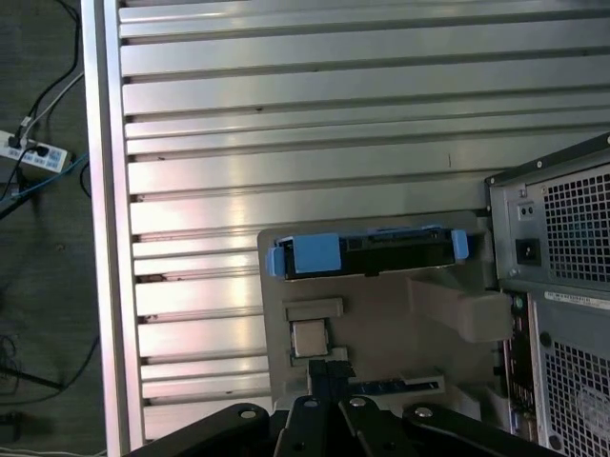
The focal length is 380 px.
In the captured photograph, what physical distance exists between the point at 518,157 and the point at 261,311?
30.2 centimetres

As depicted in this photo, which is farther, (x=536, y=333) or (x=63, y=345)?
(x=63, y=345)

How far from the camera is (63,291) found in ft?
3.855

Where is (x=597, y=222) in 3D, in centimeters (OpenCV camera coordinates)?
(20.3, -0.7, 25.8)

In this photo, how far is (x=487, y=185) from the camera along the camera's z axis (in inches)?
14.89

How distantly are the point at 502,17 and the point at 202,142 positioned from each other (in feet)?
1.102

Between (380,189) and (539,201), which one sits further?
(380,189)

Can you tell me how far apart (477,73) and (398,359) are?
29.9 cm

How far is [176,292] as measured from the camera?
0.369 m

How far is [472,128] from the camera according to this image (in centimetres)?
38.2

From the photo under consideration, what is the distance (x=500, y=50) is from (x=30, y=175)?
132.8 cm

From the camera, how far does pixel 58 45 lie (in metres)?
1.212

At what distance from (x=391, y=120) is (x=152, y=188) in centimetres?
24.9

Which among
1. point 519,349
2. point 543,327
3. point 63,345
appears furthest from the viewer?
point 63,345

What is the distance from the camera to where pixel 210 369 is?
367 millimetres

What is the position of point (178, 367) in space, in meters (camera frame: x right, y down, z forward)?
(-0.121, 0.131, 0.366)

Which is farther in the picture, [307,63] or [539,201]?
[307,63]

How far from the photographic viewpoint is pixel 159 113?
14.87 inches

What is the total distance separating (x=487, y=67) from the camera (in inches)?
15.17

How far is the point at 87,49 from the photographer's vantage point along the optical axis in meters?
0.374

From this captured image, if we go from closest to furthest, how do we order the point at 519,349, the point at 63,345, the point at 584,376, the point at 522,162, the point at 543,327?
the point at 584,376, the point at 543,327, the point at 519,349, the point at 522,162, the point at 63,345

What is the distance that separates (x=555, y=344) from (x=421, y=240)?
0.166 metres

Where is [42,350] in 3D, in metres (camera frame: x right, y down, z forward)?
(-0.813, 0.369, 1.167)
